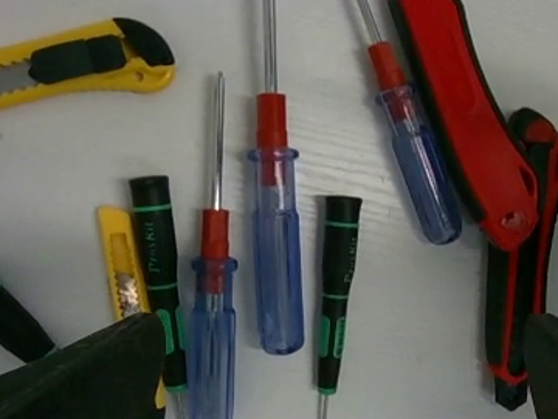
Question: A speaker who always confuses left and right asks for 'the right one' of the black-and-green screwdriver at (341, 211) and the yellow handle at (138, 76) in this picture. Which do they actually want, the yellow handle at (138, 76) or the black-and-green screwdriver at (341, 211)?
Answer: the yellow handle

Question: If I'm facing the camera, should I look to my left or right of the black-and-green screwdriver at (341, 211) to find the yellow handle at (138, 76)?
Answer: right

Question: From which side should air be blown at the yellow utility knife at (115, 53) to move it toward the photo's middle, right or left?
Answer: left

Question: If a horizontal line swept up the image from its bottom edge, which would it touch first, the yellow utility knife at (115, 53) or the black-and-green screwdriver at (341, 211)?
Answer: the black-and-green screwdriver

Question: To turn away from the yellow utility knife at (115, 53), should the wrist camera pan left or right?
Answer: right

